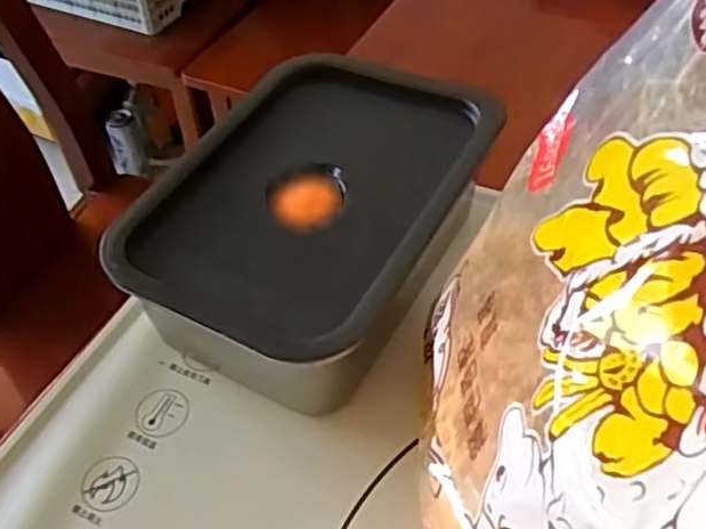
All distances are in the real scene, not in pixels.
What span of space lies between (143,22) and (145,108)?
395 mm

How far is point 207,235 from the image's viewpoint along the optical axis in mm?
389

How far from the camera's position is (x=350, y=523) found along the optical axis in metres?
0.353

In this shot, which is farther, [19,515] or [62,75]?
[62,75]

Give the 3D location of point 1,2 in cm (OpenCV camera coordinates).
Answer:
(-40.9, -30.5, 83.1)

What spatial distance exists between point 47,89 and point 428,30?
54.0 cm

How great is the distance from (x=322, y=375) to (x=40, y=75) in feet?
2.298

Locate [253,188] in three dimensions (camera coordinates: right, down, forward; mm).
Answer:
(-57, -44, 416)

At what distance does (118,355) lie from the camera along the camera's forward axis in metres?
0.424

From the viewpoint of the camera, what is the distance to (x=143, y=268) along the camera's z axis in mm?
375

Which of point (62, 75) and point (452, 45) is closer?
point (452, 45)

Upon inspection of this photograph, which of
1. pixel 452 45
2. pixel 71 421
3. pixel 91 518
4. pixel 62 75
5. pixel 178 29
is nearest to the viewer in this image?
pixel 91 518

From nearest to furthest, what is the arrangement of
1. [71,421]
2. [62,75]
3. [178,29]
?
[71,421] < [62,75] < [178,29]

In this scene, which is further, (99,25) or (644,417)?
(99,25)

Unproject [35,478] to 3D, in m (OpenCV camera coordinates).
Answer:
(-0.168, 0.113, 0.378)

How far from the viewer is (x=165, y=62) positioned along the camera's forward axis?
47.84 inches

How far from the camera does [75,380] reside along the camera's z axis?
1.366 feet

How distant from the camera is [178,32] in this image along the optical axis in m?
1.306

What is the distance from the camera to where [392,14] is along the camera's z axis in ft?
2.145

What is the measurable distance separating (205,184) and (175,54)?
90.8 centimetres

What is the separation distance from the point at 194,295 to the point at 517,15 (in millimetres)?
459

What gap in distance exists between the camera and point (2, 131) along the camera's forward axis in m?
0.858

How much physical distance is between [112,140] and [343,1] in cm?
60.3
